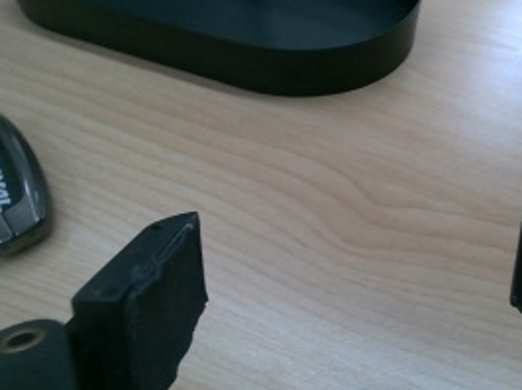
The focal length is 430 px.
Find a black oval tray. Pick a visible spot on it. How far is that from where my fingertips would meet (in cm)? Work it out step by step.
Where the fingertips would meet: at (354, 238), depth ≈ 11.2 cm
Black oval tray: at (279, 36), depth ≈ 27.5 cm
Forward = object depth − fingertip depth = 27.5 − 11.2 = 16.3 cm
Right of the fingertips ≈ -3.6 cm
Down from the fingertips ≈ -12.1 cm
Distance = √(forward² + right² + down²) = √(16.3² + (-3.6)² + (-12.1)²) = 20.6 cm
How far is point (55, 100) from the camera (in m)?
0.24
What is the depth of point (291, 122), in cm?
22.8
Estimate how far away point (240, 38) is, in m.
0.27
